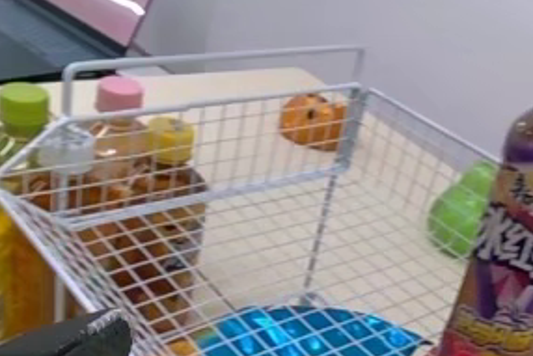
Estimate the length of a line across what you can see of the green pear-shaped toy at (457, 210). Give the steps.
Real size: about 7.9 cm
Endpoints: (445, 251), (470, 169)
Apparent size = sqrt((470 - 445)^2 + (251 - 169)^2) = 86 px
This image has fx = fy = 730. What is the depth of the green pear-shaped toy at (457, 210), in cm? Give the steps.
Distance from the camera = focal length * real size / apparent size = 730 * 7.9 / 86 = 67.1 cm
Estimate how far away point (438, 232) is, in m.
0.695
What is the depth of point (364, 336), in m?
0.395
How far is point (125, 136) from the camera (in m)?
0.408
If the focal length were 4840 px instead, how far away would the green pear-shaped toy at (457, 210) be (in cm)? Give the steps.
Distance from the camera = focal length * real size / apparent size = 4840 * 7.9 / 86 = 444.6 cm
